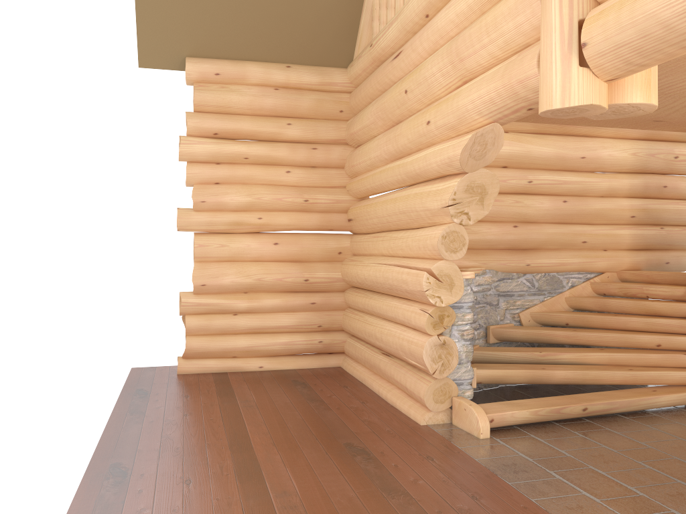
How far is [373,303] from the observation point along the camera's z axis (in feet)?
24.3

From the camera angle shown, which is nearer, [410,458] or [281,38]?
[410,458]

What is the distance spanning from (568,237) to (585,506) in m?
4.25

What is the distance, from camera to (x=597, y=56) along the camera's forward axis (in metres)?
3.44

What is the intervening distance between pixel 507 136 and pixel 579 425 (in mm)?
3478

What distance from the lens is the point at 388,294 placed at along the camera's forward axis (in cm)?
708

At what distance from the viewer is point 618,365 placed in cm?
672

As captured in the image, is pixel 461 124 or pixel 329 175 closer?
pixel 461 124

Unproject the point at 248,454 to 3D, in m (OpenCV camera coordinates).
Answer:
(-0.80, 1.67, 5.01)

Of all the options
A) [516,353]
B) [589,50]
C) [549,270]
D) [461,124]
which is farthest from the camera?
[549,270]

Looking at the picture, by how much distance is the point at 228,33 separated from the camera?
808cm

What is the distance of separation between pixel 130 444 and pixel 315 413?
6.16ft

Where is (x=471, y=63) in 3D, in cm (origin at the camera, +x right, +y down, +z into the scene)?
(108, -162, 498)

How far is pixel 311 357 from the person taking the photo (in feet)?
28.7

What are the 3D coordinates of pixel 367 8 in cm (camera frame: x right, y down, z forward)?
(33, -340, 812)

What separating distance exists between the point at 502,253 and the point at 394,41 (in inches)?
113

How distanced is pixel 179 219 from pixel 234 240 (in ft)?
2.64

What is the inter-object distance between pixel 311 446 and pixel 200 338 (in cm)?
354

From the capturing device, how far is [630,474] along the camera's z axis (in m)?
4.55

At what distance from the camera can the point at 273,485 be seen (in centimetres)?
435

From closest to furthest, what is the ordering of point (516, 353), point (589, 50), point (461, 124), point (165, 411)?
point (589, 50) → point (461, 124) → point (165, 411) → point (516, 353)

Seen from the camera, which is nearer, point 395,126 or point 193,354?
point 395,126

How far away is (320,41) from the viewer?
841 centimetres
